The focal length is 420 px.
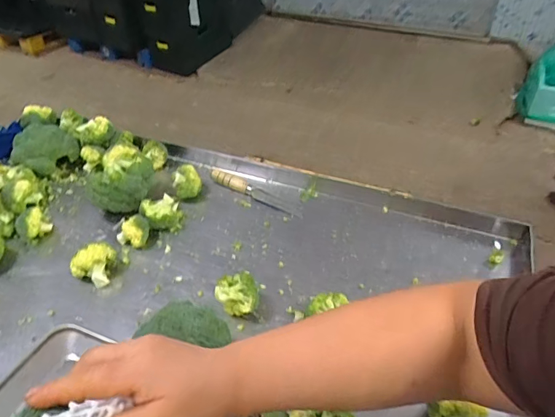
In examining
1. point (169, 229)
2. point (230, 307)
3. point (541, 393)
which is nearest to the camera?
point (541, 393)

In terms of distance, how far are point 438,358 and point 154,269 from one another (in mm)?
482

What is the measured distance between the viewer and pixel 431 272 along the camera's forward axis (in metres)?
0.695

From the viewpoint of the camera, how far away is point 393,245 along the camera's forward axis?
0.743 meters

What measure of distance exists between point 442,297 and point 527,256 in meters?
0.507

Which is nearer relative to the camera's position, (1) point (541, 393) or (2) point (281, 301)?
(1) point (541, 393)

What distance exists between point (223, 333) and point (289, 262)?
234 mm

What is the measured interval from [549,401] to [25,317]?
63.3cm

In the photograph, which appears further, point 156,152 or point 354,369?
point 156,152

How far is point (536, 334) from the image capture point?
0.276 metres

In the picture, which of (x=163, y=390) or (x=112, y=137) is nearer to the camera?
(x=163, y=390)

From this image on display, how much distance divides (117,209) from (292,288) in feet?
1.183

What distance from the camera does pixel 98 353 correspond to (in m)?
0.316

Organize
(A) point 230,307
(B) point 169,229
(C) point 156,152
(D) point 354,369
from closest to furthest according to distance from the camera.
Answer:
1. (D) point 354,369
2. (A) point 230,307
3. (B) point 169,229
4. (C) point 156,152

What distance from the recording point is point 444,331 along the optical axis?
327mm

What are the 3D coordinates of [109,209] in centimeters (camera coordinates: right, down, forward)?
(-31.2, 0.2, 76.6)

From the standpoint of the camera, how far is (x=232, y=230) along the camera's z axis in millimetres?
748

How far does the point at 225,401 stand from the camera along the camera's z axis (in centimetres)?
30.5

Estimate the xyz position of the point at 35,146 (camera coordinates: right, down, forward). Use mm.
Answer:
(-505, -130, 851)

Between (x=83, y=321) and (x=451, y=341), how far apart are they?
50.7 cm

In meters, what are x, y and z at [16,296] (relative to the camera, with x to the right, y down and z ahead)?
(-0.403, 0.135, 0.636)

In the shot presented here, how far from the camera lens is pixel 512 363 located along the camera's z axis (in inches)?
11.19

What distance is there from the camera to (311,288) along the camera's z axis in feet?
2.161
